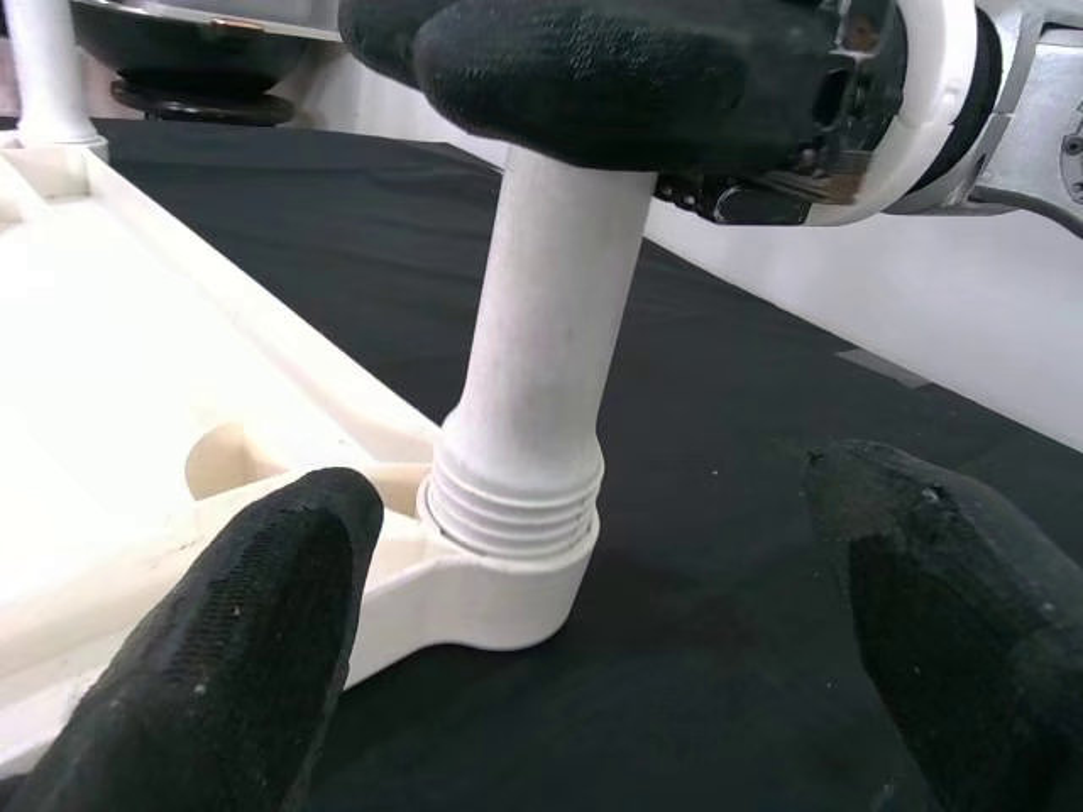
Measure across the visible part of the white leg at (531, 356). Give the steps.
Real span ≈ 3.4 cm
Edge pixels: (474, 344), (606, 372)
Apparent span = √((606 − 474)² + (372 − 344)²) = 135 px
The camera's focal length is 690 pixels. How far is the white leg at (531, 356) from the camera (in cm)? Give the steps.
Depth = focal length × real span ÷ apparent span = 690 × 3.4 ÷ 135 = 17.4 cm
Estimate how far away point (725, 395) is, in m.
0.395
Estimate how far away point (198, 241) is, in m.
0.349
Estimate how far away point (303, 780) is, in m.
0.073
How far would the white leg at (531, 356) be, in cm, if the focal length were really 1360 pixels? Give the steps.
Depth = focal length × real span ÷ apparent span = 1360 × 3.4 ÷ 135 = 34.3 cm
